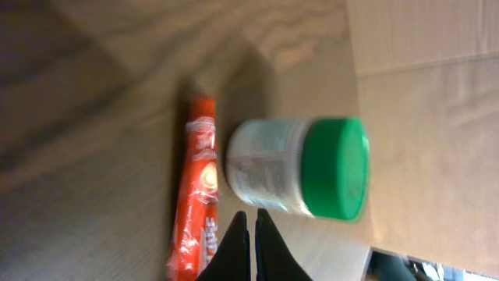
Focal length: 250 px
Input: Using column numbers that increase to the right, is the column of the jar the bigger number compared with the slim red-orange packet at pixel [196, 217]?
Output: yes
Input: If this image were projected onto a thin translucent screen, which side of the jar would the slim red-orange packet at pixel [196, 217] seem to be on, left or right, to someone standing behind the screen?
Output: right
